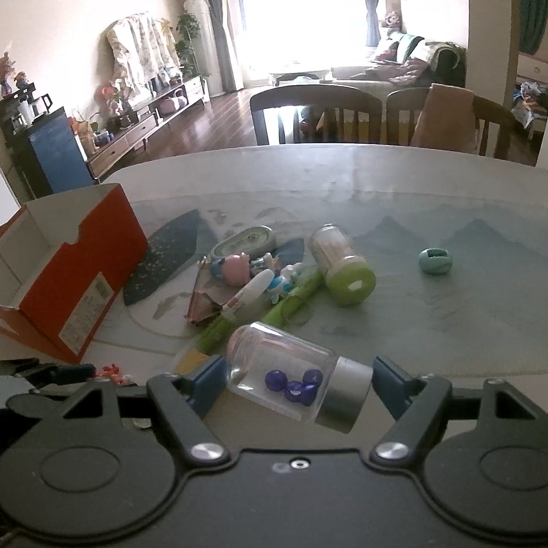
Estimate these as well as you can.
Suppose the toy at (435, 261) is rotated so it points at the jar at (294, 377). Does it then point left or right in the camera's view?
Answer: Left.
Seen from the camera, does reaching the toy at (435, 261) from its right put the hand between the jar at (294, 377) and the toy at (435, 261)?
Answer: No.
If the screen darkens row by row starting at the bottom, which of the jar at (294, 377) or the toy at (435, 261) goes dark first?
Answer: The jar.
